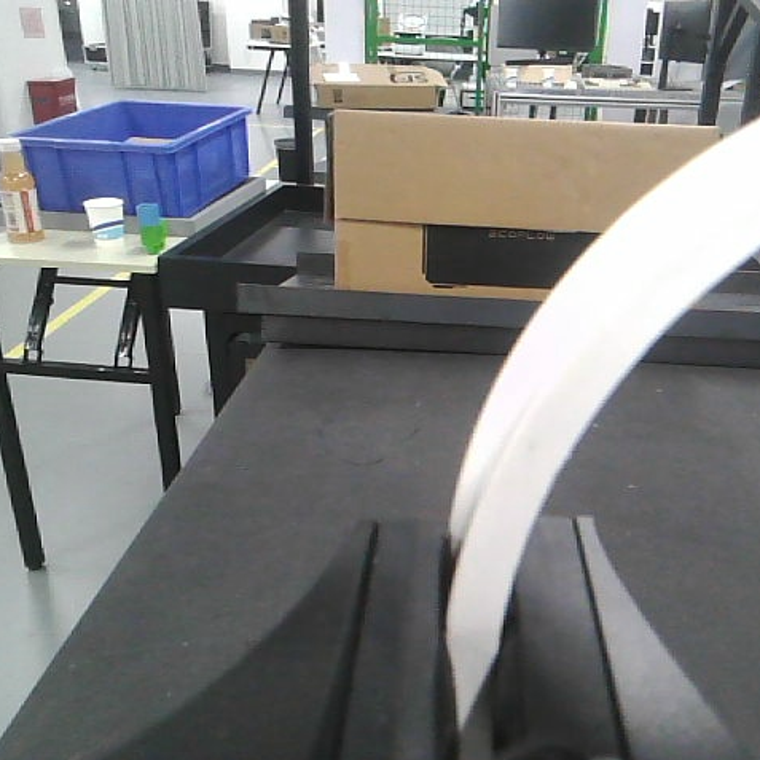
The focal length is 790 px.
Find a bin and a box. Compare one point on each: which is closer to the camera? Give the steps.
Bin: at (128, 153), depth ≈ 149.9 cm
Box: at (512, 199), depth ≈ 95.0 cm
Depths: 95.0 < 149.9
Answer: box
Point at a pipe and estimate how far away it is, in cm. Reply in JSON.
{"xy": [639, 305], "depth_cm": 8.3}
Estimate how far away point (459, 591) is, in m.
0.09
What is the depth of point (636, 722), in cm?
6.9
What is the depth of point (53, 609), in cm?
158.9
